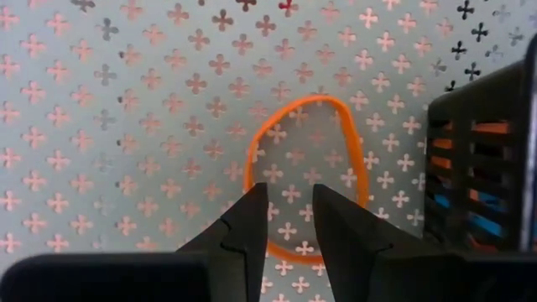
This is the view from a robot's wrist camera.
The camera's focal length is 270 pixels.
### Which way should I jog the tool to line it up with the black basket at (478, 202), left or right?
Right.

